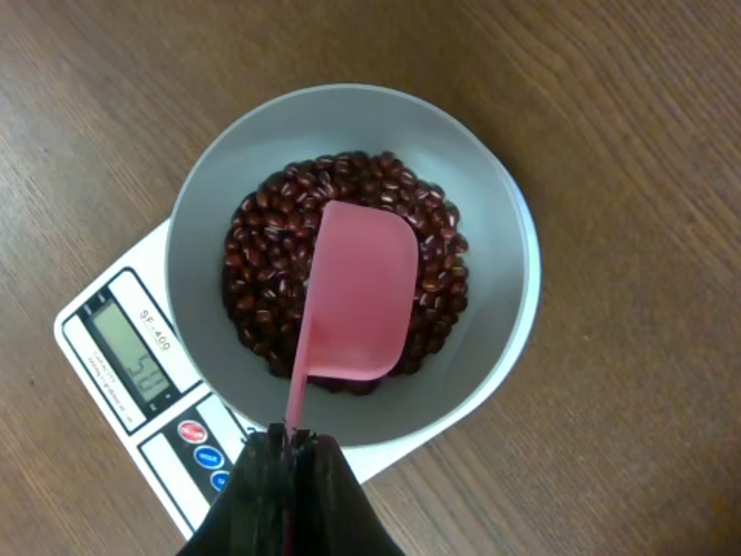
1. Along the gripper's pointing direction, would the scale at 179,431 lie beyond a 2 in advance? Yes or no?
Yes.
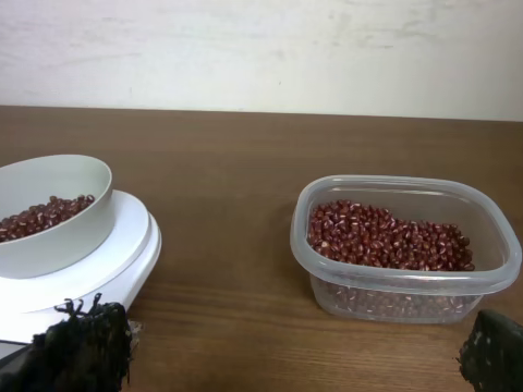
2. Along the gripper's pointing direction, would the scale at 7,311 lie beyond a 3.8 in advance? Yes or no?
Yes.
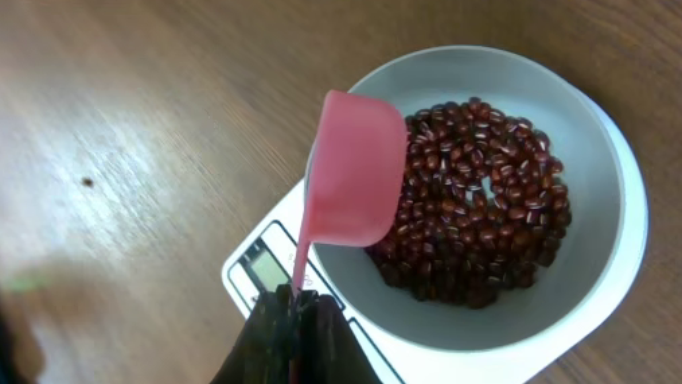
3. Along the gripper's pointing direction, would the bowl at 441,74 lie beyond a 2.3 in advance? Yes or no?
Yes.
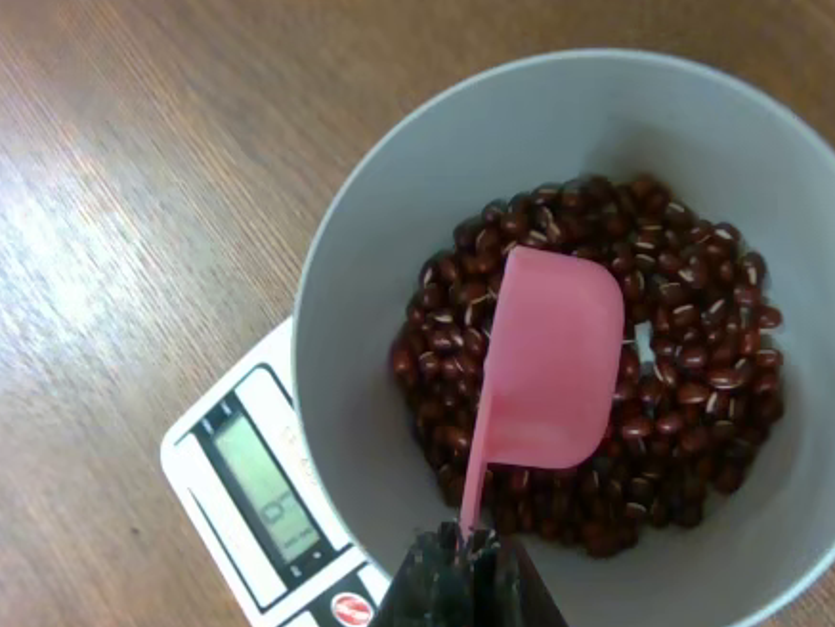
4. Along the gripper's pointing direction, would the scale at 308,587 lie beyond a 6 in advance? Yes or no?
No.
